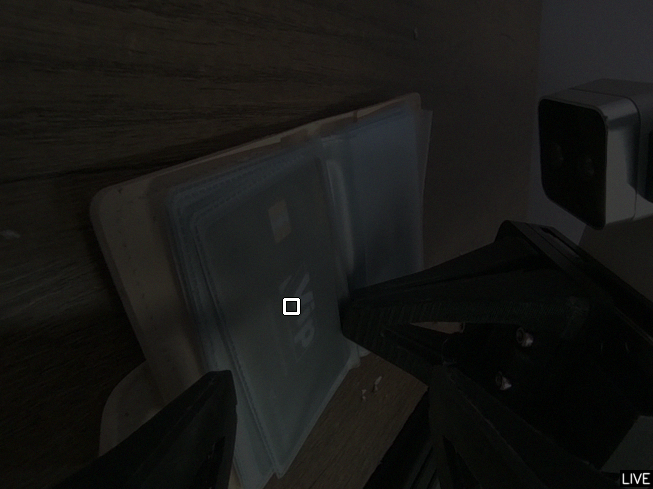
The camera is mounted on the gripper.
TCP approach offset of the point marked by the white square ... 3.2cm
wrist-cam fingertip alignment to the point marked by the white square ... left 1.3cm / up 0.4cm
